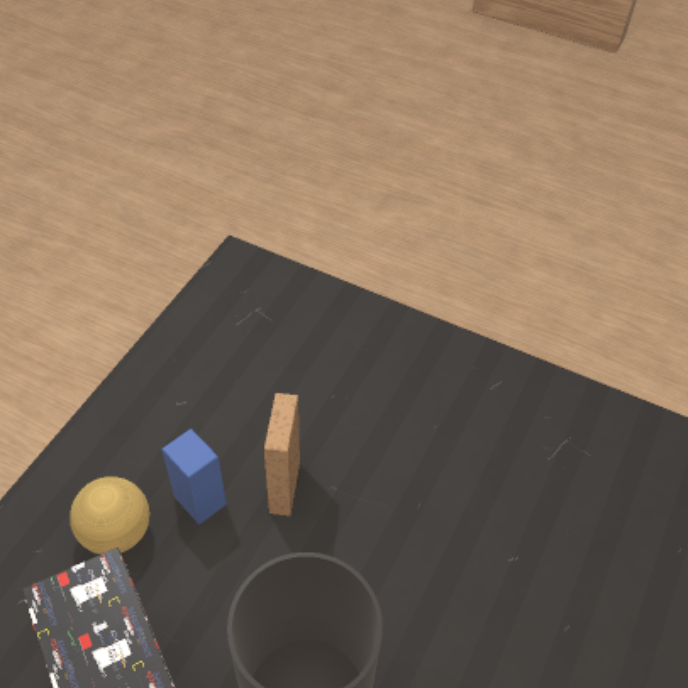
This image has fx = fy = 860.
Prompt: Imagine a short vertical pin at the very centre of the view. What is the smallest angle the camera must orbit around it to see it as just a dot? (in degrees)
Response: 39 deg.

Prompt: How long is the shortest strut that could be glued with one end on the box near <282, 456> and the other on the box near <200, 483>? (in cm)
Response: 4 centimeters.

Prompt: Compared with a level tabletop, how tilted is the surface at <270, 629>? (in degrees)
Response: 90 deg.

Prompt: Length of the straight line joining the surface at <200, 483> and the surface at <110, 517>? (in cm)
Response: 8 centimeters.

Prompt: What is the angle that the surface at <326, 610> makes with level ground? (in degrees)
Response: 90 deg.

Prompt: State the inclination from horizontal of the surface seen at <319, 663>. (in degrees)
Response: 0 deg.

